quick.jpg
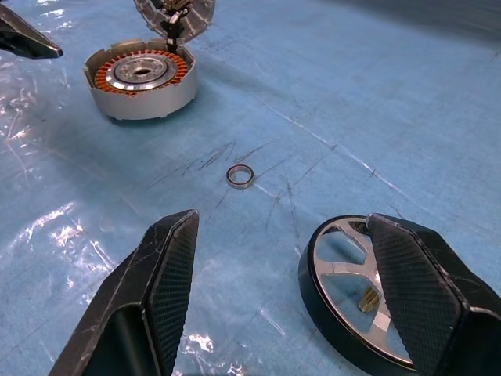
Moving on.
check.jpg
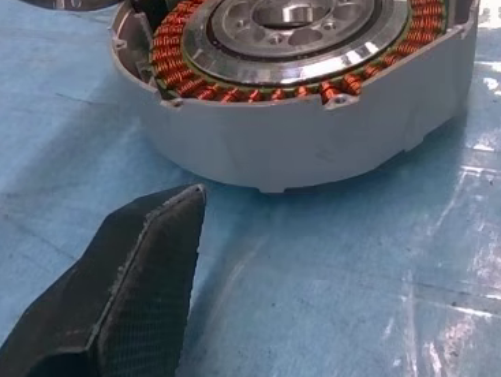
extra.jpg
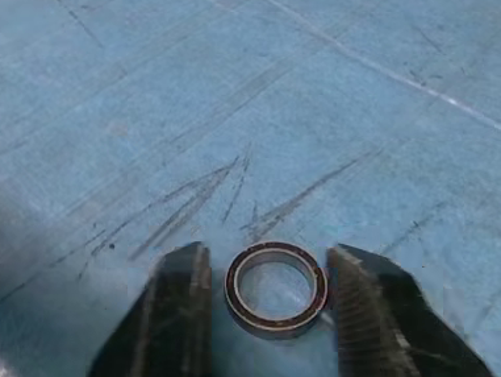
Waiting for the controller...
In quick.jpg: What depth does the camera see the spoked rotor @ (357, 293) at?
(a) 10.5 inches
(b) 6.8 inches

b

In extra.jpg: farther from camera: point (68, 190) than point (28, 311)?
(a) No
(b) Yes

b

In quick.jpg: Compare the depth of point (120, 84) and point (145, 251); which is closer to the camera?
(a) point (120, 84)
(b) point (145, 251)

b

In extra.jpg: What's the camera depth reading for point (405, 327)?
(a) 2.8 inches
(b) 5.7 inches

a

